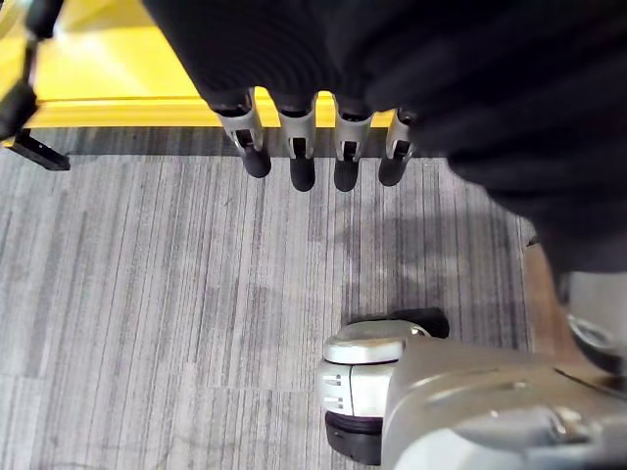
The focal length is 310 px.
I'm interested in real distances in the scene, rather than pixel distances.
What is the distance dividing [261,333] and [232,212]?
0.261 metres

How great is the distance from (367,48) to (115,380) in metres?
0.770

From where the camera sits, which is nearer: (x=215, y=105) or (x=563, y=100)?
(x=563, y=100)

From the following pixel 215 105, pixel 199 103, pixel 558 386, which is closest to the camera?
pixel 215 105

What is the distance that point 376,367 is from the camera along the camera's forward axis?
270 millimetres

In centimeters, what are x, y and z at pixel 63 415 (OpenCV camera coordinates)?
(-52.7, 32.9, 62.3)

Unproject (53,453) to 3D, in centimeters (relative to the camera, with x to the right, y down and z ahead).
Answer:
(-53.9, 40.1, 60.9)

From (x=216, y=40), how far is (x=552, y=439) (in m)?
0.159

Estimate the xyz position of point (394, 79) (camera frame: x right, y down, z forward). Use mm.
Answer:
(14, -34, 60)

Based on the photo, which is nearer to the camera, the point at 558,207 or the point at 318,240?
the point at 558,207

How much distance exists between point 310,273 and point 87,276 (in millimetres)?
497

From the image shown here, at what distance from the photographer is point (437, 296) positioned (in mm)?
570

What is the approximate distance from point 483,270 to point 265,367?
449mm

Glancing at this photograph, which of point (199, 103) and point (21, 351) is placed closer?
point (199, 103)

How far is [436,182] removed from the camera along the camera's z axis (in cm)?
60.7

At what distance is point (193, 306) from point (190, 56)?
2.074 feet

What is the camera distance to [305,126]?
13.1 cm

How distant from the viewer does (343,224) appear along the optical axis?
620 mm

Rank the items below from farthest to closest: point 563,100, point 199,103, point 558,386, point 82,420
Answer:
1. point 82,420
2. point 199,103
3. point 558,386
4. point 563,100

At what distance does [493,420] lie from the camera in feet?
0.392

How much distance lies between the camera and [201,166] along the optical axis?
0.686 metres

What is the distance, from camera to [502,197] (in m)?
0.080

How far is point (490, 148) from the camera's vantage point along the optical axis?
0.067 meters
